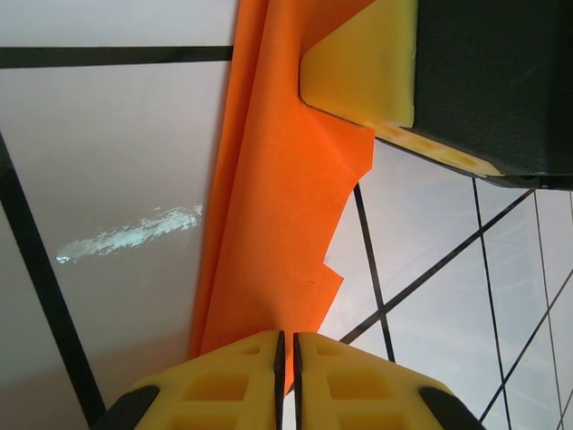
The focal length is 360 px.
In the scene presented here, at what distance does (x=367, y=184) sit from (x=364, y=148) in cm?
1.5

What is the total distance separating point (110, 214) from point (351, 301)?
87 mm

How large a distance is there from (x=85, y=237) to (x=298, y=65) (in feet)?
0.24

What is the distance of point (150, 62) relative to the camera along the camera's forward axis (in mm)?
85

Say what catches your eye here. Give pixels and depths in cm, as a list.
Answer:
- paper (276, 225): 10.4 cm

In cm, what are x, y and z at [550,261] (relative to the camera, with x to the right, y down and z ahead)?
(21.5, 3.8, 29.0)

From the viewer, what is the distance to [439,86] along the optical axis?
85 millimetres

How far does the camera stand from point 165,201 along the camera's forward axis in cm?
8.7

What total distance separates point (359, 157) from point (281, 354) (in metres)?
0.07

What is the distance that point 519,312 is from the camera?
0.24 meters

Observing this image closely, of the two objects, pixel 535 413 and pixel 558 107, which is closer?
pixel 558 107

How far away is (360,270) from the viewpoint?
134 millimetres

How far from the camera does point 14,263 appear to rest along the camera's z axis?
6.8cm

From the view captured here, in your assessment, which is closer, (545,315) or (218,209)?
(218,209)

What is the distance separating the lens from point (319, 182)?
0.381ft

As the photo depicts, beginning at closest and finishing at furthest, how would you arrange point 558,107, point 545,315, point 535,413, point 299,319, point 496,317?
point 558,107, point 299,319, point 496,317, point 535,413, point 545,315

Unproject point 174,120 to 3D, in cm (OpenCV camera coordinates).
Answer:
(-2.8, -2.3, 8.9)

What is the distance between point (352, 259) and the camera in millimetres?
131
